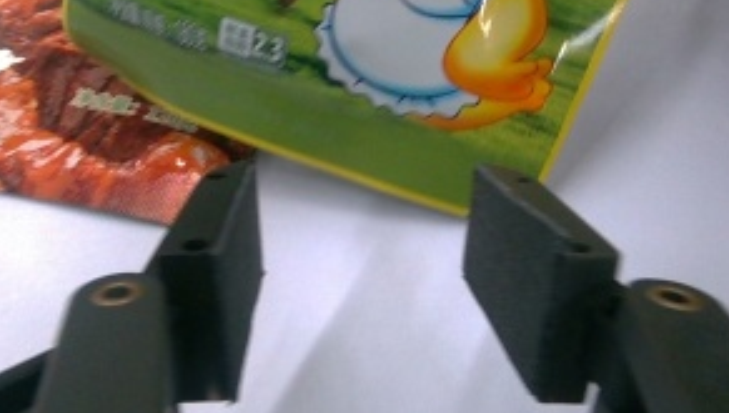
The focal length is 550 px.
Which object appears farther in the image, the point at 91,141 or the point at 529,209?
the point at 91,141

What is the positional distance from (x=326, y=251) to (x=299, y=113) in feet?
0.132

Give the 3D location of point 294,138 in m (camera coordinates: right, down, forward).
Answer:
(-0.021, -0.019, 0.157)

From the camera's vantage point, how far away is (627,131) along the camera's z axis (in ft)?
0.616

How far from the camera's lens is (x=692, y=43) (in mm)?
214

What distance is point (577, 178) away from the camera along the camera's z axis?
0.175 metres

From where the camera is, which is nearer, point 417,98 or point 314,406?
point 314,406

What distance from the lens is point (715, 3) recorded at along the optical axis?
0.228 meters

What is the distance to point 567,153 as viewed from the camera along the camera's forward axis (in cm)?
18.1

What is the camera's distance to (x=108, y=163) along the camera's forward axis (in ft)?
0.542

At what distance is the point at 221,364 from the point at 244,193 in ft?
0.104

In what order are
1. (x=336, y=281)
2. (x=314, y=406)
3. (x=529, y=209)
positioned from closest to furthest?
(x=529, y=209), (x=314, y=406), (x=336, y=281)

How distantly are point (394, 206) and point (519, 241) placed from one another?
3.00 inches

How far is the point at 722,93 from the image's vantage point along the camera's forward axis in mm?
199

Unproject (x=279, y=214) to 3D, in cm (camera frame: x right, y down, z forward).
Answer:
(-2.6, 0.2, 16.4)

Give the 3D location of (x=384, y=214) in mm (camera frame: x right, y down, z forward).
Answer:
(6, 2, 165)

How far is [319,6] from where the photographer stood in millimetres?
148

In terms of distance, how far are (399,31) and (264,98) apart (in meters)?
0.042

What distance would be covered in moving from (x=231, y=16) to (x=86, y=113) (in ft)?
0.208

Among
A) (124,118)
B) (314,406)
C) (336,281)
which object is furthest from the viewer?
(124,118)

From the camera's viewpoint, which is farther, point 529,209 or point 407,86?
point 407,86

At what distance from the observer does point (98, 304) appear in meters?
0.070

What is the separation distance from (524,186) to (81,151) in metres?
0.137
